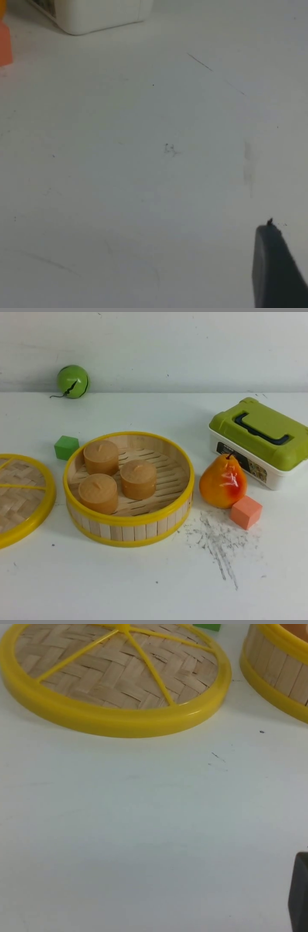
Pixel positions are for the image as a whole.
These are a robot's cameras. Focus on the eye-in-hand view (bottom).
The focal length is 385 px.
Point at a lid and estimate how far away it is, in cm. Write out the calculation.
Pixel: (115, 675)
Edge pixels: (3, 681), (230, 681)
Apparent size = 230 - 3 = 227 px
Real size ≈ 20.3 cm
Depth = focal length · real size / apparent size = 385 · 20.3 / 227 = 34.4 cm
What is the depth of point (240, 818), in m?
0.272
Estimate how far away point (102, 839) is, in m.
0.240
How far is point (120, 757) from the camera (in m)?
0.295
